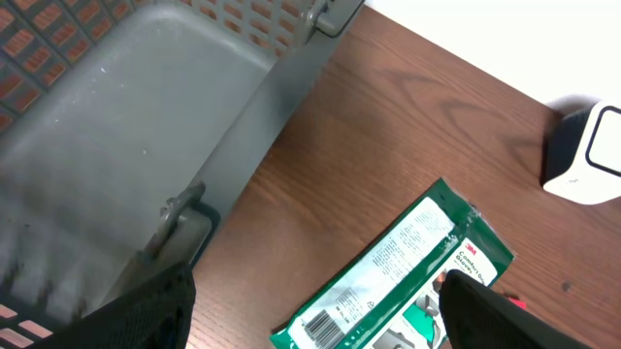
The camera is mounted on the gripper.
> How far off is the barcode from the fingertips in each gripper direction?
[A] right by 11mm, up by 232mm and forward by 164mm [B] right by 11mm, down by 232mm and forward by 164mm
[B] right by 11mm, down by 232mm and forward by 164mm
> Along the hand's own axes, what displacement gets it to the green packet?
[A] left by 69mm, down by 222mm and forward by 182mm [B] right by 69mm, up by 222mm and forward by 182mm [C] right by 69mm, down by 222mm and forward by 182mm [D] left by 69mm, up by 222mm and forward by 182mm
[C] right by 69mm, down by 222mm and forward by 182mm
